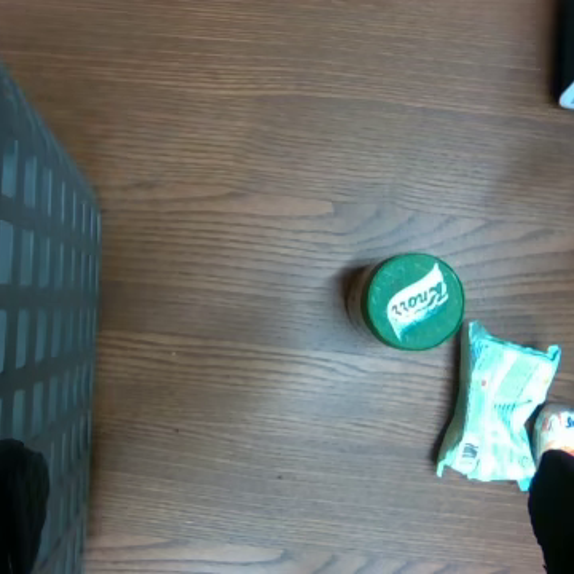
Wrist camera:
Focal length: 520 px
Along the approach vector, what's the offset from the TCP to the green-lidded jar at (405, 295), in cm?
22.9

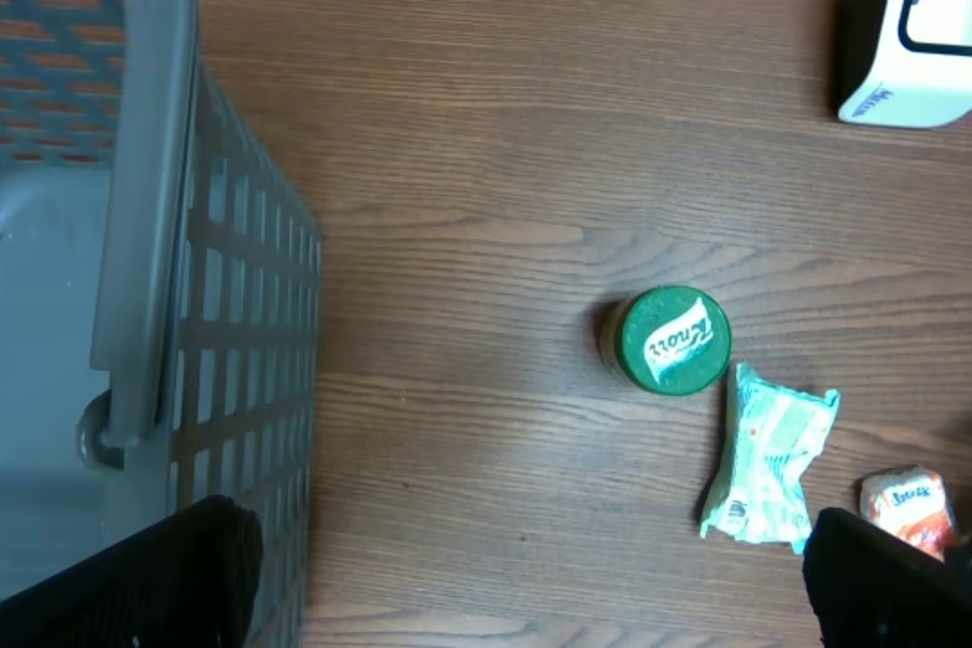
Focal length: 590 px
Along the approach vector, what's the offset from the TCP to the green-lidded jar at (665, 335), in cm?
22.8

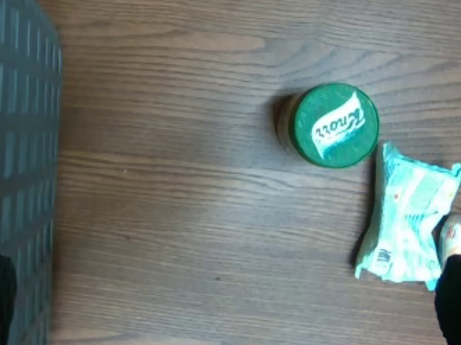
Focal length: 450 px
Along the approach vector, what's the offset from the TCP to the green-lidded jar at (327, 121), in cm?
22.8

